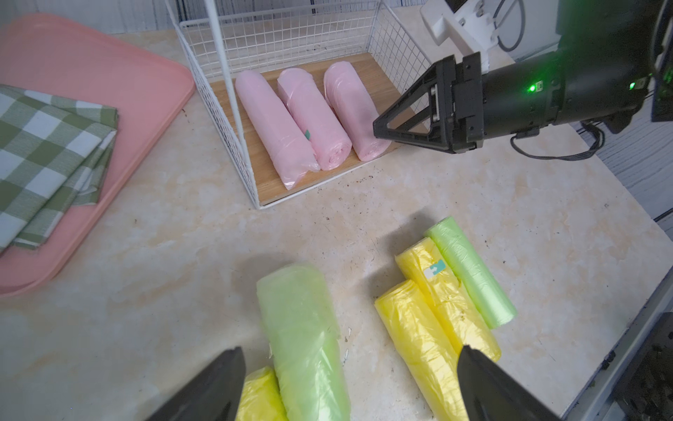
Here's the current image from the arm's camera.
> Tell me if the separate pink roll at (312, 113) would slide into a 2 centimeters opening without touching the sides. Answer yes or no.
No.
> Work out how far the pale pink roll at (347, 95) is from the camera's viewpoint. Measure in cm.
31.5 centimeters.
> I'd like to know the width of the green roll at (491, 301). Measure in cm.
Maybe 3.5 centimeters.
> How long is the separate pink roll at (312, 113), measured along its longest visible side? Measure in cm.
Roughly 13.2 centimeters.
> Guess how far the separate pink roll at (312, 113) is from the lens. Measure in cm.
Estimated at 28.6 centimeters.
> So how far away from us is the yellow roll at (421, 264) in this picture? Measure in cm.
25.8 centimeters.
